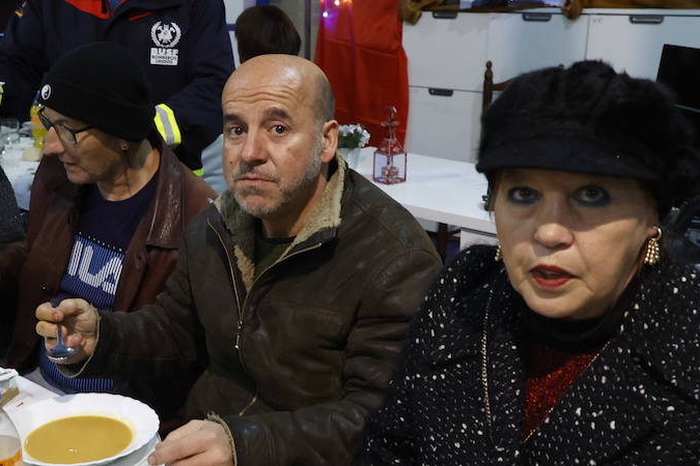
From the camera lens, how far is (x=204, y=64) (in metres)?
3.50

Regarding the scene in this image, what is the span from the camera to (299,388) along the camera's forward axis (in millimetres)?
1969

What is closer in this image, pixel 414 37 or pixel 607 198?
pixel 607 198

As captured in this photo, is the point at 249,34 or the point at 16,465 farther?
the point at 249,34

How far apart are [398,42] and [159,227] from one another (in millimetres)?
4439

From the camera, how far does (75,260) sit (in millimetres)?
2585

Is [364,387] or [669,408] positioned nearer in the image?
[669,408]

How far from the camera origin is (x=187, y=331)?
2265 millimetres

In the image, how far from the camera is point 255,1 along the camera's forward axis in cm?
772

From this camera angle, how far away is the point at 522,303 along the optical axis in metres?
1.43

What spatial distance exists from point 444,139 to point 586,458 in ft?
17.6

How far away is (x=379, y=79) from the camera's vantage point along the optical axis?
264 inches

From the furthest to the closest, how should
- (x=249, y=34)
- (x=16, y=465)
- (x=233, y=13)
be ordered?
(x=233, y=13)
(x=249, y=34)
(x=16, y=465)

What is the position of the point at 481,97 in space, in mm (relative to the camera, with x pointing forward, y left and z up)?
(6142, -872, 909)

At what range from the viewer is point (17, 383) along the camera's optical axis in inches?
72.1

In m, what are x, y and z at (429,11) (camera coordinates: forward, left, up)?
(6.44, -0.55, 1.57)

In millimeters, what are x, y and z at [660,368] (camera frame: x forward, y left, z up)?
(1238, -417, -187)

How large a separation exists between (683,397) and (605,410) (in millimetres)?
101

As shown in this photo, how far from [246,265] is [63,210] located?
0.85 metres

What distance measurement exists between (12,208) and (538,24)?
418 centimetres

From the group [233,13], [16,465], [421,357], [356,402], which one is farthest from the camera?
[233,13]

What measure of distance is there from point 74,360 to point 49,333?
13 cm

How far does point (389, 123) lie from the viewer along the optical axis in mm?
3992
